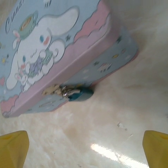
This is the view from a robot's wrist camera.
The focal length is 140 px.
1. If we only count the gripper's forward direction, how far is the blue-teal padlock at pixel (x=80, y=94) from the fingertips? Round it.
0.07 m
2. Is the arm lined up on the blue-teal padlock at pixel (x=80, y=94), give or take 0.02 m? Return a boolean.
true
